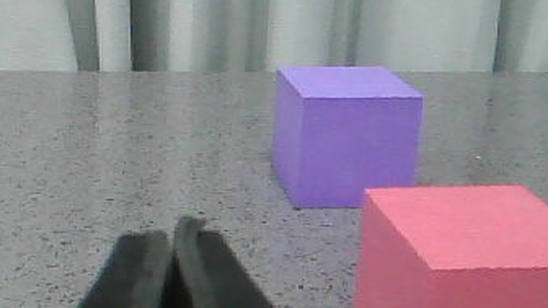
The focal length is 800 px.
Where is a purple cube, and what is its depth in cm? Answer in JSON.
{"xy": [346, 131], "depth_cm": 39.8}
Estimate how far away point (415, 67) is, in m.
0.69
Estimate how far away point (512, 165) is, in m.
0.48
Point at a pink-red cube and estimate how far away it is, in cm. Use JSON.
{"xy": [485, 307], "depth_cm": 23.7}
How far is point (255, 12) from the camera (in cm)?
68.8
